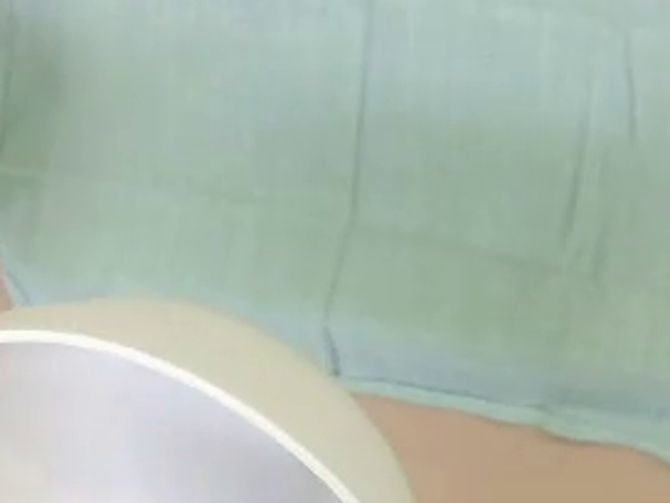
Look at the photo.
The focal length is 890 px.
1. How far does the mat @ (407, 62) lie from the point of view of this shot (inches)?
Approximately 15 inches.
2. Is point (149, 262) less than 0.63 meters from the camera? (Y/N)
Y
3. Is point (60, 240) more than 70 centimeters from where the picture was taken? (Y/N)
N
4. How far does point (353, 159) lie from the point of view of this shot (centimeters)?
I'd say 39 centimeters.
